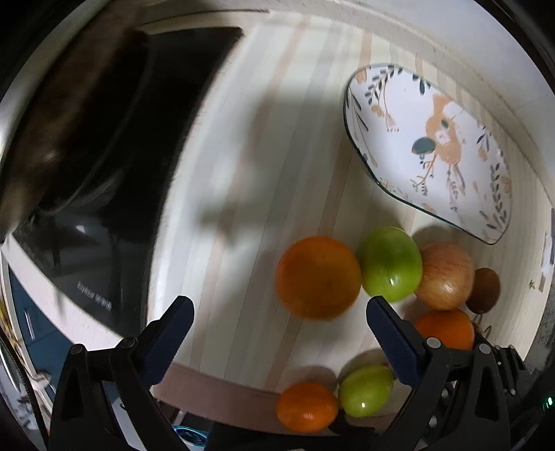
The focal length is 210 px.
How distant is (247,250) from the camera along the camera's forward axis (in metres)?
0.16

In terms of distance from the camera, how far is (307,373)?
0.549ft

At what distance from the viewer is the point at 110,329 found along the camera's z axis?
0.16 meters

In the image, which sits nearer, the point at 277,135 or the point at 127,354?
the point at 127,354

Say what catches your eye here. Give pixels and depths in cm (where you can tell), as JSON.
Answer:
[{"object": "pan", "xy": [87, 146]}, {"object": "orange", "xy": [317, 276], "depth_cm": 13.5}, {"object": "plate", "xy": [399, 115], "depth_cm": 15.1}, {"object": "green apple", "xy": [390, 264], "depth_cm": 13.5}, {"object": "red-yellow apple", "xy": [446, 276], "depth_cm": 13.3}]

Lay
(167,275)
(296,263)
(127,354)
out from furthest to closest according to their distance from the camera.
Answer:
(167,275), (296,263), (127,354)

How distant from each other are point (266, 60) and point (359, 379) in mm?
319

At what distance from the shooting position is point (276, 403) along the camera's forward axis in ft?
0.55

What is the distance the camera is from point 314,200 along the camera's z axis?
0.529ft

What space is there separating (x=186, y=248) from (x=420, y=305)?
222 millimetres

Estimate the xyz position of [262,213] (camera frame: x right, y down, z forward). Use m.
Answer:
(-0.013, -0.016, 0.161)

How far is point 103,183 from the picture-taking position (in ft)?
0.49

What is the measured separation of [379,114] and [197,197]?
17.1 centimetres

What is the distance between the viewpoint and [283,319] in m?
0.17

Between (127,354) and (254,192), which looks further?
(254,192)

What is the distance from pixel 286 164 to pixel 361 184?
63mm

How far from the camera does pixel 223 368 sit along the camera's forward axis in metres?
0.17

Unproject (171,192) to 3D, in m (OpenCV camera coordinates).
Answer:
(-0.090, -0.036, 0.159)
